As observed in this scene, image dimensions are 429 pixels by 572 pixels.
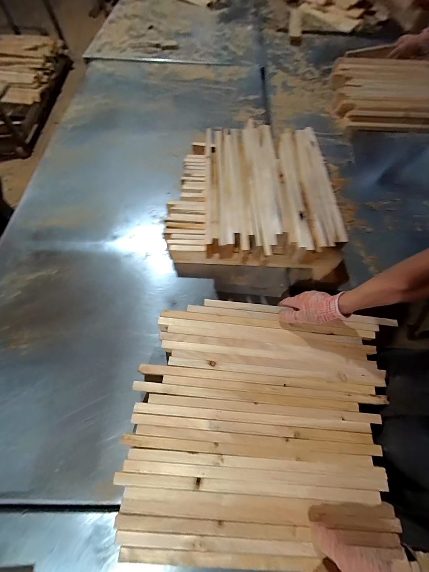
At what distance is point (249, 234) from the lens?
2.040 feet

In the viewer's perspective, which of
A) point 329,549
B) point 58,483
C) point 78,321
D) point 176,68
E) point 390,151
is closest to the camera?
point 329,549

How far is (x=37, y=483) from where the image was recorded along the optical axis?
0.50m

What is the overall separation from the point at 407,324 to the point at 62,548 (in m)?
1.59

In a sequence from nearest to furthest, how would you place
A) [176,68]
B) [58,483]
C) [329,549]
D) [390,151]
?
[329,549] → [58,483] → [390,151] → [176,68]

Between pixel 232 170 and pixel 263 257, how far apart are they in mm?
319

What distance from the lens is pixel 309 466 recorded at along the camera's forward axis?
0.46 metres

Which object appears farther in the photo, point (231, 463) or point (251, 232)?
point (251, 232)

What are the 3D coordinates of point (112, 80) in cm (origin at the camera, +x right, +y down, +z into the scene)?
(-53.2, -107.3, 122.8)

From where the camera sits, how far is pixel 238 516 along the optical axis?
42.4 centimetres

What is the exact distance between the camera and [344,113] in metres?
1.12

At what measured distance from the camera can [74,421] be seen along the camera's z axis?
1.811 ft

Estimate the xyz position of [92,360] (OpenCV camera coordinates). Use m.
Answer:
(-0.315, 0.193, 0.614)

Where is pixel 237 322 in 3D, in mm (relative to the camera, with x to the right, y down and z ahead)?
(58, 92, 588)

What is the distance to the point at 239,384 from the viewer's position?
526mm

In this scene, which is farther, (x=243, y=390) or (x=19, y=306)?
(x=19, y=306)

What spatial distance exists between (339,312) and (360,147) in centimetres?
97.4

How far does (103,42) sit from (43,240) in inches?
60.00

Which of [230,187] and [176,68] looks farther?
[176,68]

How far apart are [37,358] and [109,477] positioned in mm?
339

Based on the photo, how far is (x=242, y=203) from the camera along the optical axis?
66.8cm

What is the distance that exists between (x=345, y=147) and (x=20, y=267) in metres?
1.35

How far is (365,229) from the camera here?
32.99 inches
